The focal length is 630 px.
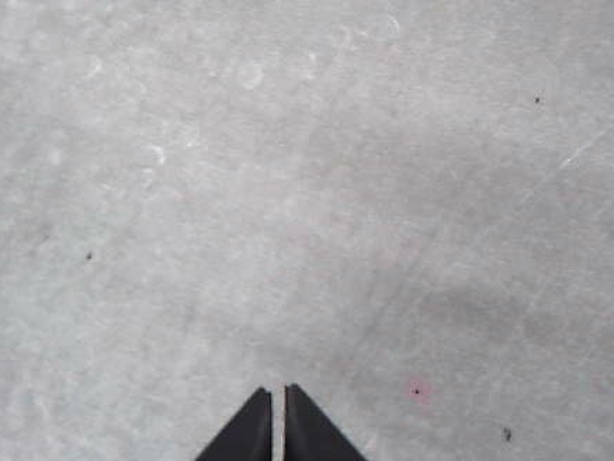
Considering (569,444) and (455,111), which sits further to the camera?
(455,111)

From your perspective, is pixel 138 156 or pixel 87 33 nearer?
pixel 138 156

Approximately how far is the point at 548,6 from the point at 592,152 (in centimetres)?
7.9

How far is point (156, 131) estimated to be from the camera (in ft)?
1.016

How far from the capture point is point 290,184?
0.295m

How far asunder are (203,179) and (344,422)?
0.128m

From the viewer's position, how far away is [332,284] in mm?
277

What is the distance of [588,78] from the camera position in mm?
303

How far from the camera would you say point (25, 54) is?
1.085ft

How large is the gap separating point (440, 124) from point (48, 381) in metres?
0.211

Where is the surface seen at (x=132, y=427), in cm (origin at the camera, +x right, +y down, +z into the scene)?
(-7.3, 8.3, 26.1)

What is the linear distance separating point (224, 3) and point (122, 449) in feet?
0.734

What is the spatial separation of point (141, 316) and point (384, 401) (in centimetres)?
11.1

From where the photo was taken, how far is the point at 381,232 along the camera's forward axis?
28.4 centimetres

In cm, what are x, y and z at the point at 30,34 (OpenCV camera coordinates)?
(-14.6, -10.3, 33.5)

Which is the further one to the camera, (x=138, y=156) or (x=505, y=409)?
(x=138, y=156)

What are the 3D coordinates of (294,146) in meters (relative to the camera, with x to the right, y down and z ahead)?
(-0.006, -0.039, 0.302)

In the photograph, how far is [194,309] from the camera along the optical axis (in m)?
0.277

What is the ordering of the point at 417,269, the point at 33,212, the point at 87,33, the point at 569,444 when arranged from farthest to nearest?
the point at 87,33 > the point at 33,212 > the point at 417,269 > the point at 569,444

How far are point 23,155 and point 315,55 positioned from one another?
0.152 meters

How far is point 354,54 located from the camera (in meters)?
0.317

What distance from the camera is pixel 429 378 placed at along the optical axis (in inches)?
10.28

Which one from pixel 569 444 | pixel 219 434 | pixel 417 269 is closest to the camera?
pixel 219 434
